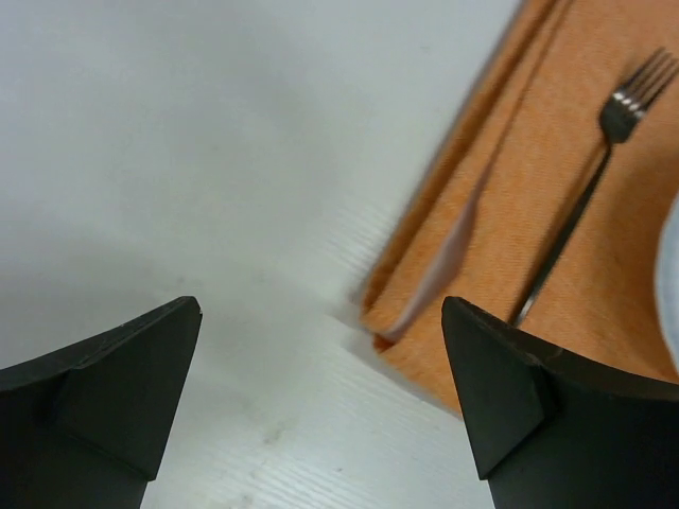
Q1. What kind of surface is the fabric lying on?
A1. It is lying on a smooth, whitish surface with a few faint marks.

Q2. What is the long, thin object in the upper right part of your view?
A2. It is a fork with a dark handle.

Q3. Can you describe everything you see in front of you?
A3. I see a pale, slightly marked surface with a folded orange cloth on the right side. A dark-handled fork lies on the cloth, and the edge of something white and rounded shows at the right. My two dark gripper fingers reach in from the bottom.

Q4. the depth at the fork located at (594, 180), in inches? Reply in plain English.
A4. Approximately 10.1 inches.

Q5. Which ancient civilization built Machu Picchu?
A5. The Inca

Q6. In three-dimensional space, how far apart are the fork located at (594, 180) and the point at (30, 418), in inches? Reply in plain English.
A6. The distance is about 11.4 inches.

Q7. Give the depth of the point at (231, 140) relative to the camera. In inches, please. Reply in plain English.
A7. That's 8.6 inches.

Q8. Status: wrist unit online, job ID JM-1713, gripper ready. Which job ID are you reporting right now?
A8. The job ID is JM-1713.

